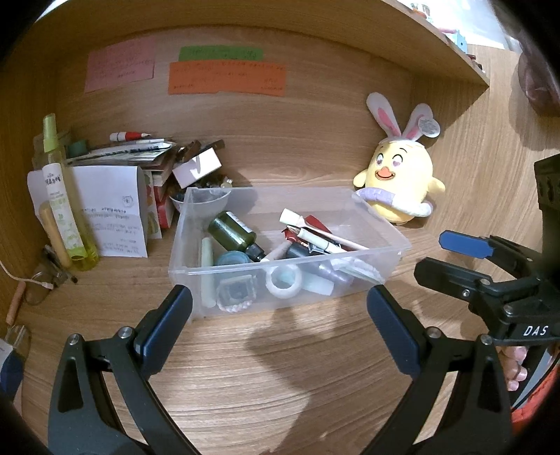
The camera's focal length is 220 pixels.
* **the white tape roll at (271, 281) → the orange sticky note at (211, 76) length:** 13 inches
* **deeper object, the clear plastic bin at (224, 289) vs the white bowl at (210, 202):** the white bowl
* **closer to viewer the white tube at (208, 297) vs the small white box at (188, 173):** the white tube
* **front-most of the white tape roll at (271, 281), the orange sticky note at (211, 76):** the white tape roll
